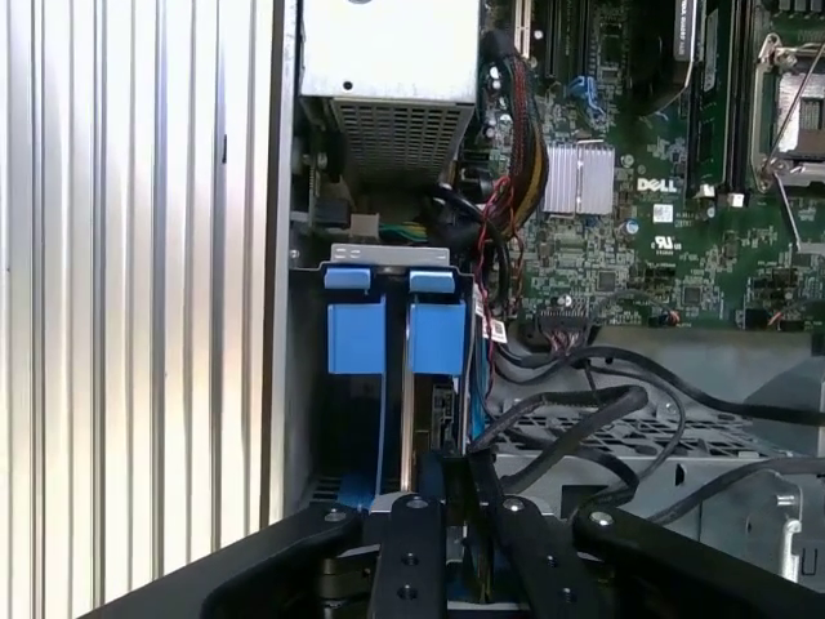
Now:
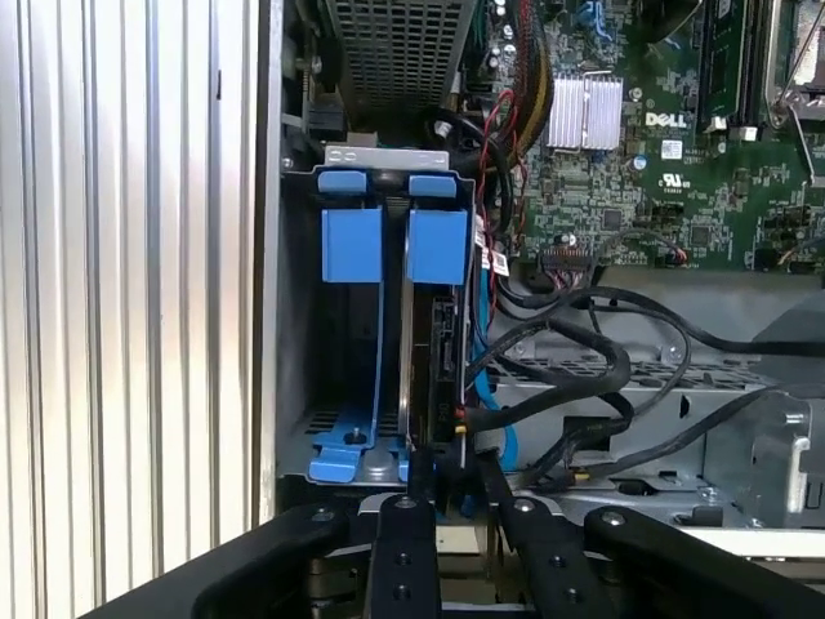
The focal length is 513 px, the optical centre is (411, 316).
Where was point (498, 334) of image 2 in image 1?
[497, 396]
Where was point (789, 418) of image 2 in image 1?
[780, 500]
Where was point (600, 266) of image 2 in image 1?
[595, 326]
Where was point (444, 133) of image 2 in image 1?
[442, 203]
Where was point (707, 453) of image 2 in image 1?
[702, 520]
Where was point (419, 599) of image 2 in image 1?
on the gripper
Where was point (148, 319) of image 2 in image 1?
[152, 378]
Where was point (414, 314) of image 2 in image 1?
[416, 401]
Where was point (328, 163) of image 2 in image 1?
[333, 259]
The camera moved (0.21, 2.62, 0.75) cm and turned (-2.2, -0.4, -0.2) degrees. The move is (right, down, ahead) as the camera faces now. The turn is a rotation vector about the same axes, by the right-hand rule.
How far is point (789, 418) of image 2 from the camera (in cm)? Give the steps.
In image 1: (780, 500)
Lens distortion: small
With the camera's turn undone = (780, 500) rotated by (2.2, 0.4, 0.2) degrees = (780, 480)
Shift in y = 480 - 418 = 62 px
Pixels from centre = 480 - 316 = 164 px
Depth = (focal length * move down - pixels from centre * move ahead) / shift = (513 * 2.62 - 164 * 0.75) / 62 = (1344.06 - 123) / 62 = 1221.06 / 62 = 19.7 cm
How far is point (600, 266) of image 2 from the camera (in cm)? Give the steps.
In image 1: (595, 326)
Lens distortion: small
With the camera's turn undone = (595, 326) rotated by (2.2, 0.4, 0.2) degrees = (599, 307)
Shift in y = 307 - 266 = 41 px
Pixels from centre = 307 - 316 = -9 px
Depth = (focal length * move down - pixels from centre * move ahead) / shift = (513 * 2.62 - (-9) * 0.75) / 41 = (1344.06 - (-6.75)) / 41 = 1350.81 / 41 = 32.9 cm
